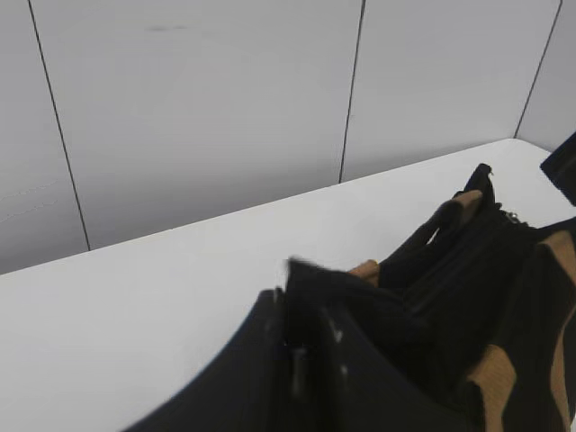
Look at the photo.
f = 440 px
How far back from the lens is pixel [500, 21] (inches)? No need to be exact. ~28 in
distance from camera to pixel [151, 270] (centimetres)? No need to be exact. ~49 cm
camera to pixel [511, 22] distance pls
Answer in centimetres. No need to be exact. ~73 cm
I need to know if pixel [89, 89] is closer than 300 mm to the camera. no
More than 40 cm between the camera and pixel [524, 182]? yes
